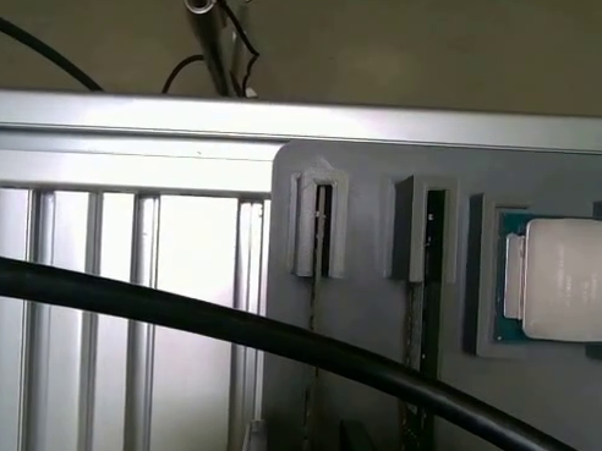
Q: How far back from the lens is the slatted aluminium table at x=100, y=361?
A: 17.8 centimeters
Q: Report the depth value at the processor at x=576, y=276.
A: 16.9 centimeters
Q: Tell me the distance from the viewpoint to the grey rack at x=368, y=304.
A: 17.7 centimeters
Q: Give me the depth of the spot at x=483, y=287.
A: 17.1 centimeters
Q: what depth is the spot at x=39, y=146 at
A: 18.2 centimeters
